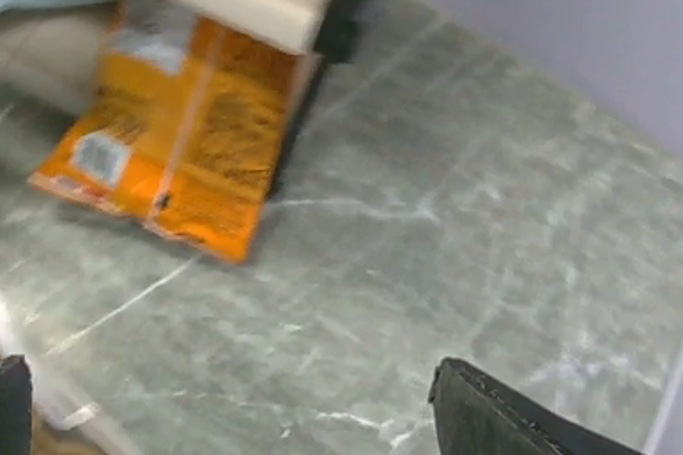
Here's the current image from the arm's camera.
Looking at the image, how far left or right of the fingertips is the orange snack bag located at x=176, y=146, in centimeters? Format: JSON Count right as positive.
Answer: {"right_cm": -6.0}
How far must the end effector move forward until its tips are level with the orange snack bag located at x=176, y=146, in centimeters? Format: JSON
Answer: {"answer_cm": 33.9}
